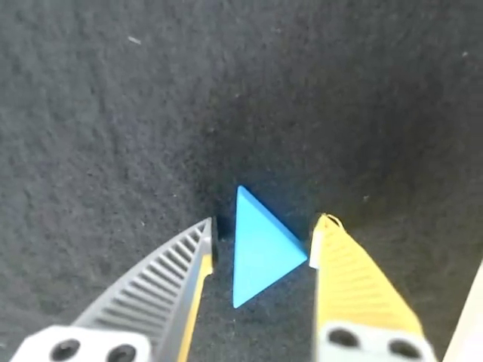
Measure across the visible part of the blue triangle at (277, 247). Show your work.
Actual span ≈ 2.3 cm
Edges: (234, 246), (302, 249)
Span in the image = √((302 - 234)² + (249 - 246)²) = 68 px
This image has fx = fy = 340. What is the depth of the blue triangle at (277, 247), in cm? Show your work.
Distance = focal length · actual span / span in the image = 340 · 2.3 / 68 = 11.5 cm
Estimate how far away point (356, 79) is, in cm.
9.1
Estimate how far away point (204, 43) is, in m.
0.086
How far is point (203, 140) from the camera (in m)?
0.098
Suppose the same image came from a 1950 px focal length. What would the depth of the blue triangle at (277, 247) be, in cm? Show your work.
Distance = focal length · actual span / span in the image = 1950 · 2.3 / 68 = 66.0 cm
